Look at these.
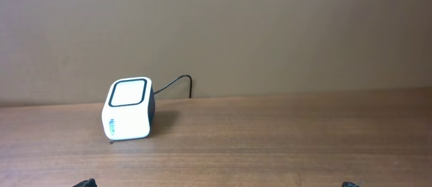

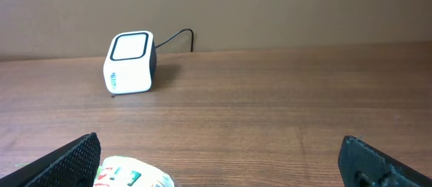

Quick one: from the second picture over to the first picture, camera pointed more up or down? up
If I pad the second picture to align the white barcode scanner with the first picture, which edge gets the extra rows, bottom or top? top
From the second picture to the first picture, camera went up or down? up
